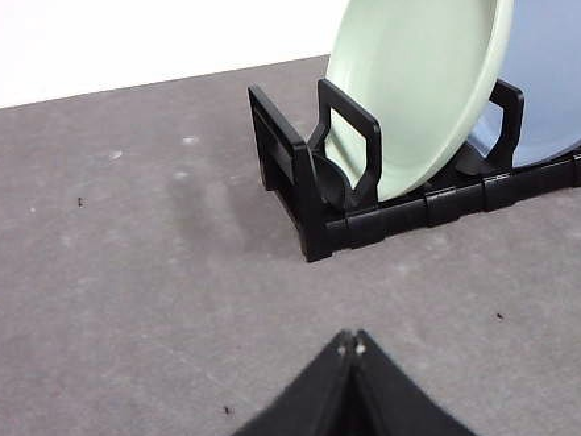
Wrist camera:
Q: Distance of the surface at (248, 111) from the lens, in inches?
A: approximately 23.7 in
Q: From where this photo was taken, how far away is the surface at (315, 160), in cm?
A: approximately 43.0 cm
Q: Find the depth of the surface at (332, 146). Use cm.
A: approximately 44.9 cm
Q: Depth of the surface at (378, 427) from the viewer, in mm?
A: approximately 88 mm
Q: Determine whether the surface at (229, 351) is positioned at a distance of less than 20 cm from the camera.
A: nope
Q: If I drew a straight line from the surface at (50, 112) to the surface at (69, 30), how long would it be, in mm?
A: approximately 92 mm
